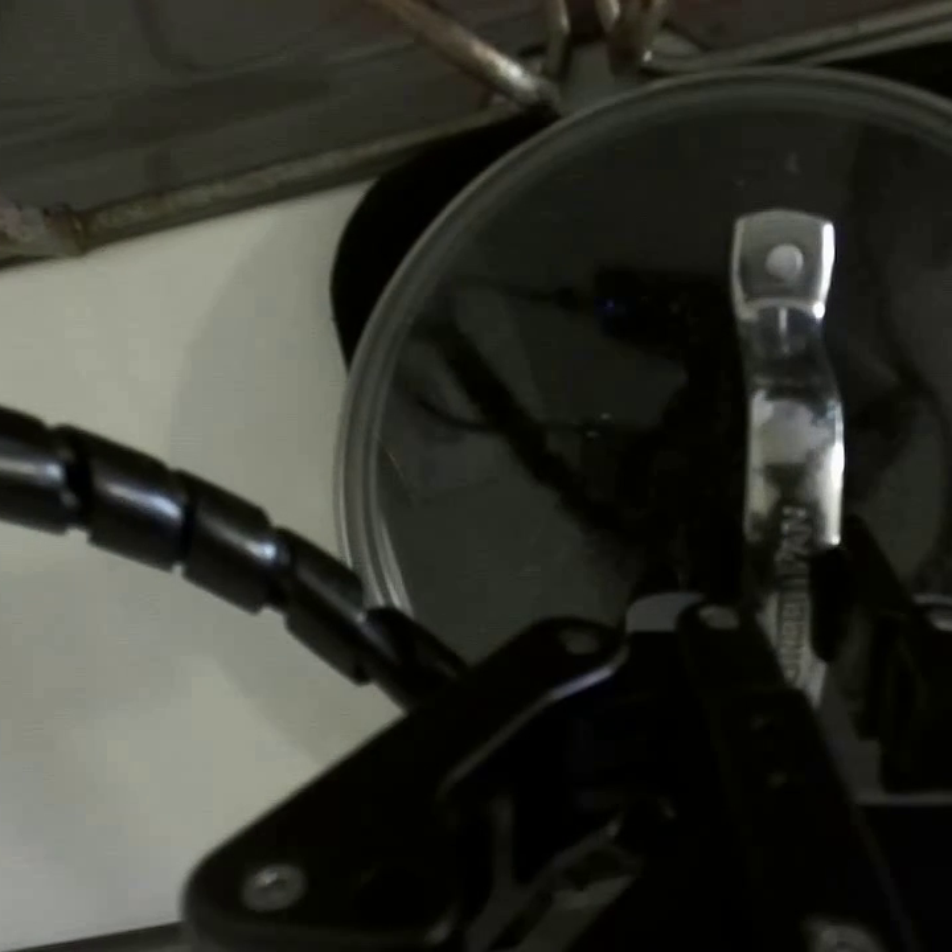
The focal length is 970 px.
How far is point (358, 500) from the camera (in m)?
0.205
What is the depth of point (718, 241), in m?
0.181
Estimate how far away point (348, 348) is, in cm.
21.2
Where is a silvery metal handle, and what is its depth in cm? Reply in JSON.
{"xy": [784, 239], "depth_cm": 16.9}
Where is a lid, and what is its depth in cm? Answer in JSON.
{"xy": [544, 438], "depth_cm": 19.8}
